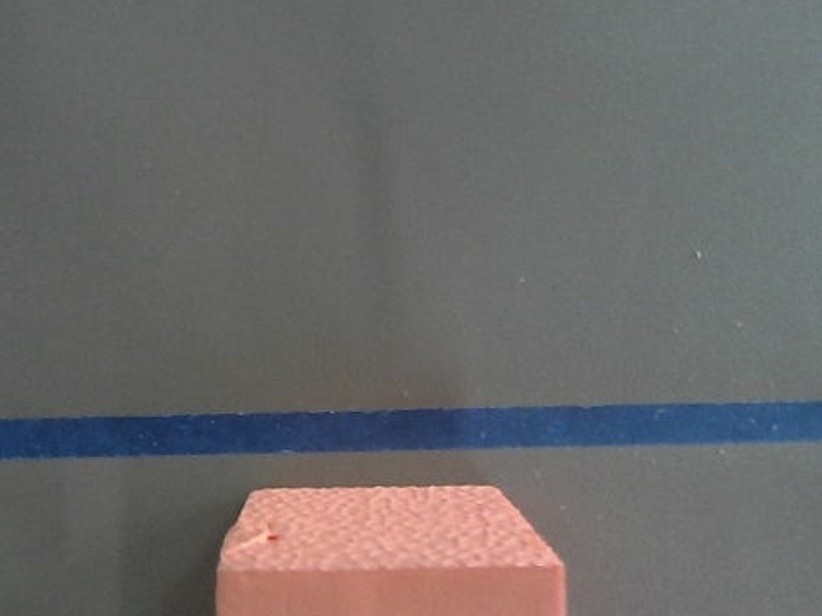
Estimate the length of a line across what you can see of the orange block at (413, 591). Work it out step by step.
Actual size ~ 5.9 cm
Opposite edges: (217, 591), (565, 591)
Size in pixels = 565 - 217 = 348 px
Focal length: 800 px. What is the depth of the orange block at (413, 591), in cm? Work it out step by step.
Depth = focal length * actual size / size in pixels = 800 * 5.9 / 348 = 13.6 cm
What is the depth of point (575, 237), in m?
0.198
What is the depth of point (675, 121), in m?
0.199
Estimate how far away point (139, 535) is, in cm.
19.6
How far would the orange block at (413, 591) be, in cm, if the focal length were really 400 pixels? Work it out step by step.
Depth = focal length * actual size / size in pixels = 400 * 5.9 / 348 = 6.8 cm
